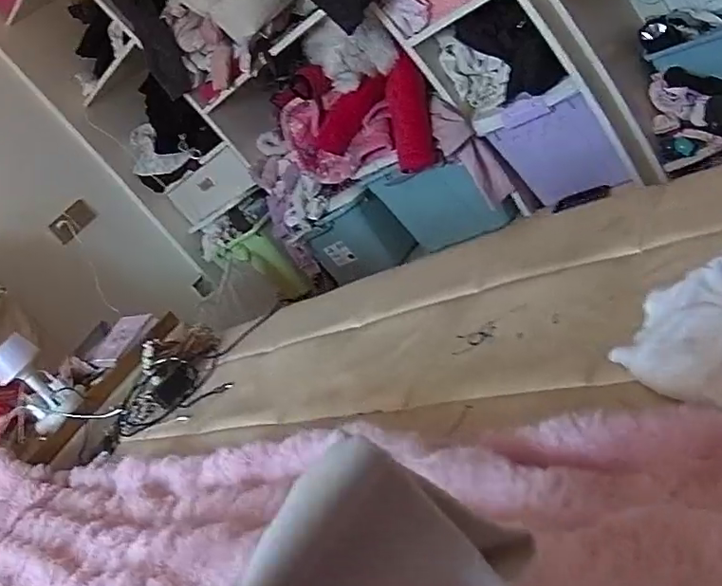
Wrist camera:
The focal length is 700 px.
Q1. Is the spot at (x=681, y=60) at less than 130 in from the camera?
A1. yes

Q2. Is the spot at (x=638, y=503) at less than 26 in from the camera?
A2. yes

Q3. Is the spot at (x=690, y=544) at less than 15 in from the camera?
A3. yes

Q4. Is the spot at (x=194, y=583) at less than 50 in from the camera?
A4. yes

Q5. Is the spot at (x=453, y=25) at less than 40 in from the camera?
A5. no

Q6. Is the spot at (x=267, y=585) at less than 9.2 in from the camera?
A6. yes

